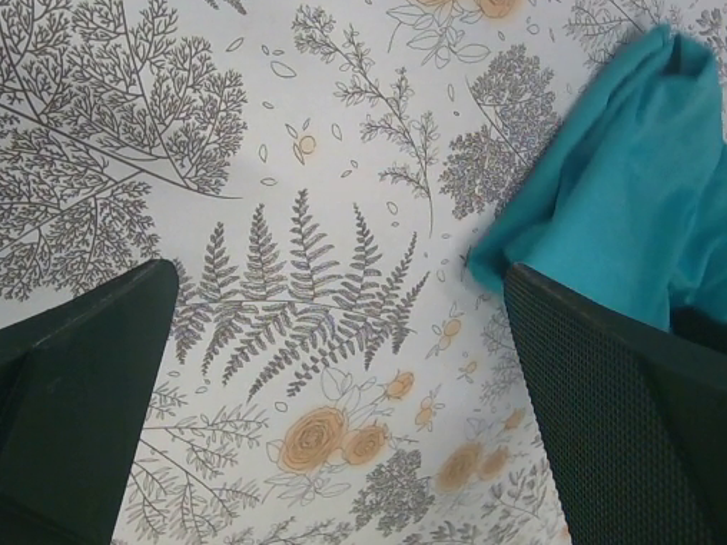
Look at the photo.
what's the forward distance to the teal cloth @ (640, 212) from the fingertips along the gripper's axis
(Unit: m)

0.132 meters.

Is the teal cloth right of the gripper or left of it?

Right.

